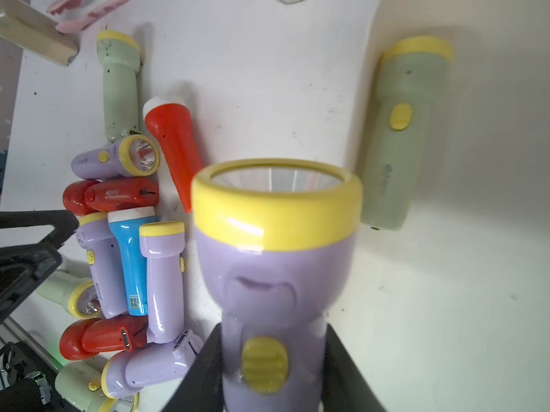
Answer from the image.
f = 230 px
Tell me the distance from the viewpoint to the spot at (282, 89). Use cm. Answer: about 23.3 cm
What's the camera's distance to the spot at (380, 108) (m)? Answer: about 0.162 m
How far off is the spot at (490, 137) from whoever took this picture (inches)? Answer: about 6.5 in
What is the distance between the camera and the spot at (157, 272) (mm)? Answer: about 247 mm
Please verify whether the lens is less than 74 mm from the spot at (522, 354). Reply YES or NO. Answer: NO
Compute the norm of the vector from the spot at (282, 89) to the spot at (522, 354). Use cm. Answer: about 27.4 cm
